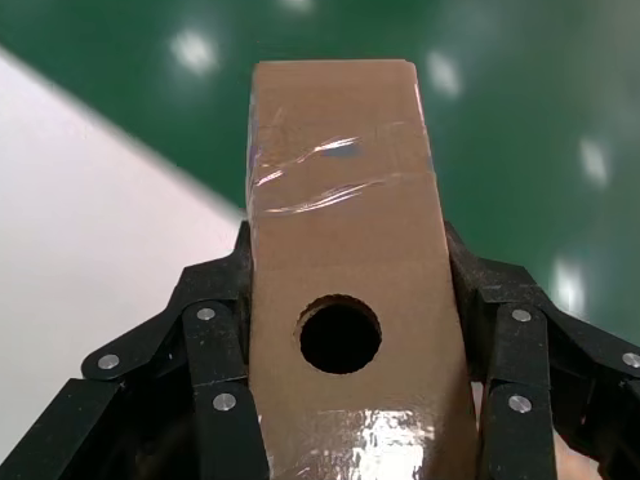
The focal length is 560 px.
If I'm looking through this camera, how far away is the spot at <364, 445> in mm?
125

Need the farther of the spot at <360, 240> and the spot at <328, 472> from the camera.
spot at <360, 240>

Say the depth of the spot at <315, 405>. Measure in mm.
128

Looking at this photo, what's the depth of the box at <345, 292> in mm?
141

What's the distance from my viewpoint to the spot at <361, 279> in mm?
143

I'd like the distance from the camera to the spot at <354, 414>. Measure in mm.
127

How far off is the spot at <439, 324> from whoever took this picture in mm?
138

